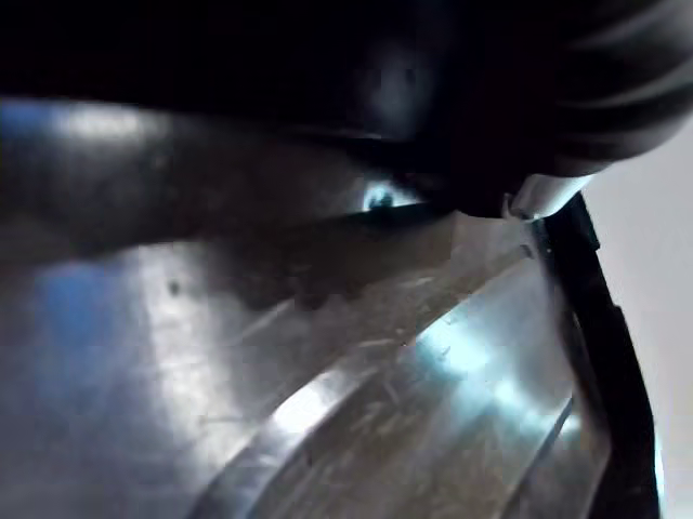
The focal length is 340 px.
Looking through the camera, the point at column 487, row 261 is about 0.111 m away.
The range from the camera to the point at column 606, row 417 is 0.151 m.
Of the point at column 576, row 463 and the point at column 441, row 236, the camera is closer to the point at column 441, row 236.
